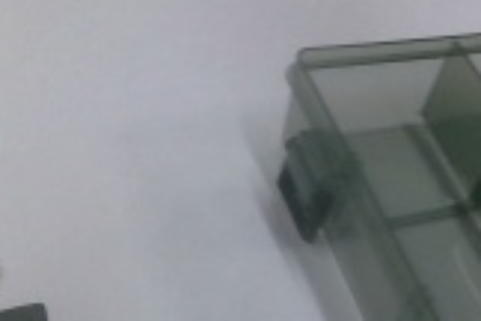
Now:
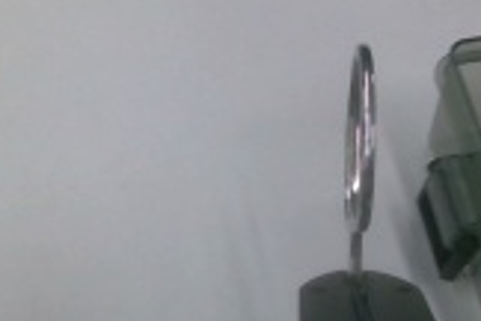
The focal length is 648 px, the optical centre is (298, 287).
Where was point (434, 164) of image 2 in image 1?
[292, 142]
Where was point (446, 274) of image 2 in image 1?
[306, 237]
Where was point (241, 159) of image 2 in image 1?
[122, 155]
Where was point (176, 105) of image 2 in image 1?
[58, 112]
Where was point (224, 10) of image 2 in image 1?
[98, 42]
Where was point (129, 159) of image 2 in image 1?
[14, 153]
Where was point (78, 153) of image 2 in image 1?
out of view
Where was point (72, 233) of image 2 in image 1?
out of view
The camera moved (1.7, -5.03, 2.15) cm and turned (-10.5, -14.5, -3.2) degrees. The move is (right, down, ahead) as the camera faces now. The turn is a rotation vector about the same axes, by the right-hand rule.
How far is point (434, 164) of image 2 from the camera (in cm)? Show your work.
Match in image 1: (292, 142)
Lens distortion: small
Without the rotation = (292, 142) rotated by (10.5, 14.5, 3.2) degrees = (477, 7)
Disparity in y = 7 - 164 = -157 px
Pixels from centre = 7 - 287 = -280 px
Depth = (focal length * move down - pixels from centre * move ahead) / disparity = (648 * (-5.03) - (-280) * 2.15) / (-157) = (-3259.44 - (-602)) / (-157) = -2657.44 / (-157) = 16.9 cm
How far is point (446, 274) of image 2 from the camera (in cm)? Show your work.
Match in image 1: (306, 237)
Lens distortion: small
Without the rotation = (306, 237) rotated by (10.5, 14.5, 3.2) degrees = (484, 115)
Disparity in y = 115 - 274 = -159 px
Pixels from centre = 115 - 287 = -172 px
Depth = (focal length * move down - pixels from centre * move ahead) / disparity = (648 * (-5.03) - (-172) * 2.15) / (-159) = (-3259.44 - (-369.8)) / (-159) = -2889.64 / (-159) = 18.2 cm
